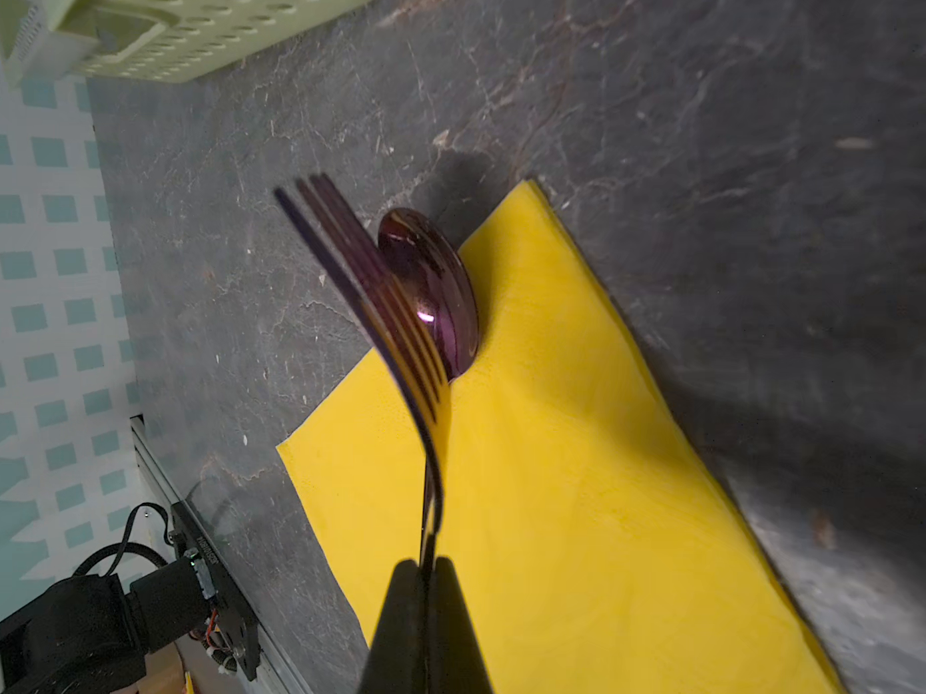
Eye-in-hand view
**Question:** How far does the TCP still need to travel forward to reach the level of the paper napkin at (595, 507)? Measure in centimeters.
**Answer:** About 2.7 cm

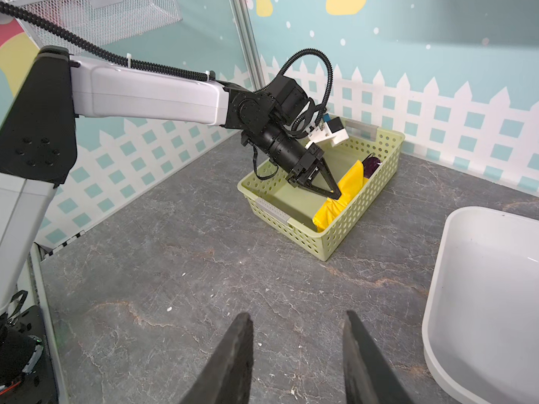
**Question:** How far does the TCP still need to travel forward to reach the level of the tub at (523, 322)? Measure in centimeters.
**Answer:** About 15.4 cm

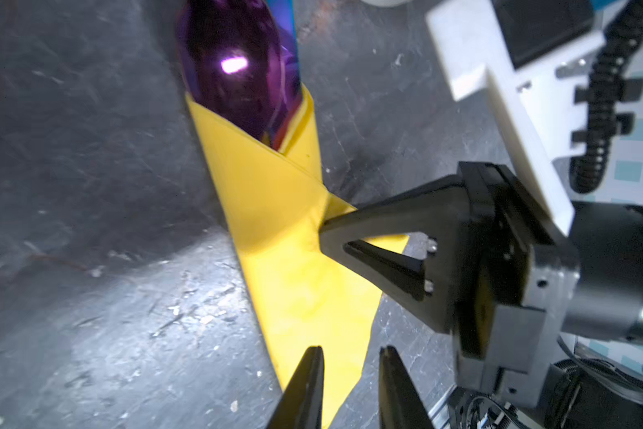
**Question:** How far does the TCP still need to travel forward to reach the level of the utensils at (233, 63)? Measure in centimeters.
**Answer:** About 5.1 cm

